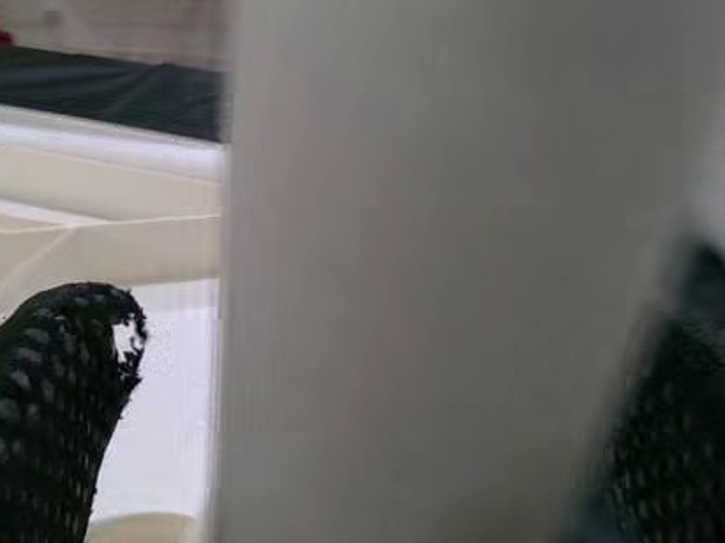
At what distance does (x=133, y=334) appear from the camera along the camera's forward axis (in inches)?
3.66

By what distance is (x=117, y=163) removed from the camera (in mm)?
404

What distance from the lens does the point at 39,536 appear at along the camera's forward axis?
0.211 feet

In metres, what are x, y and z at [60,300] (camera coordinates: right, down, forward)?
(-0.035, 0.003, 0.081)

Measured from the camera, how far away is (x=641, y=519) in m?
0.082

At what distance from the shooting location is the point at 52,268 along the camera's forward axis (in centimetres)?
32.3

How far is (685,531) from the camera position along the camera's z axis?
0.246ft

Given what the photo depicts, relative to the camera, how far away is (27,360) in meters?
0.069

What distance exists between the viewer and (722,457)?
0.070 metres

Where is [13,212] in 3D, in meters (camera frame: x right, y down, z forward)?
(-0.190, -0.032, 0.371)

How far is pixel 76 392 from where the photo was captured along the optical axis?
76mm
